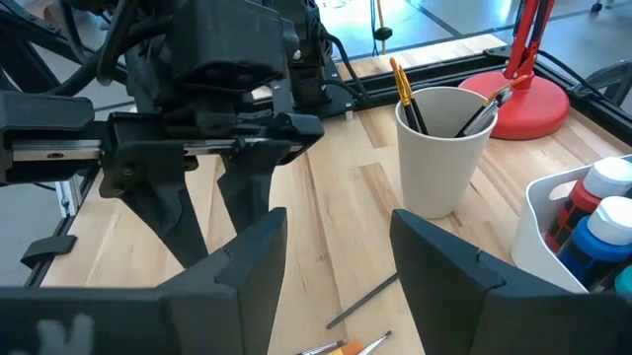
Operator: What's the distance between the surface at (579, 298) and the white cup at (441, 148)? (Unit: m) A rough figure will do. Format: JSON
Robot: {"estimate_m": 0.24}
Operator: Is the surface at (371, 237) in front of the surface at (576, 178), as seen from the camera? Format: JSON
Robot: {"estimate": false}
Operator: is the surface at (369, 232) nearer to camera compared to the white cup at (441, 148)
Format: JSON
Robot: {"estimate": false}
Operator: Which one is closer up, the surface at (579, 298) or the surface at (565, 161)? Format: JSON
Robot: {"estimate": "surface at (579, 298)"}
Operator: Depth check: is the surface at (51, 194) in front of the surface at (371, 283) from the camera's point of view? Format: JSON
Robot: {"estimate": false}
Operator: Could you work out the distance between the surface at (51, 194) and the surface at (576, 178)? (Unit: m) A rough figure will do. Format: JSON
Robot: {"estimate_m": 0.67}
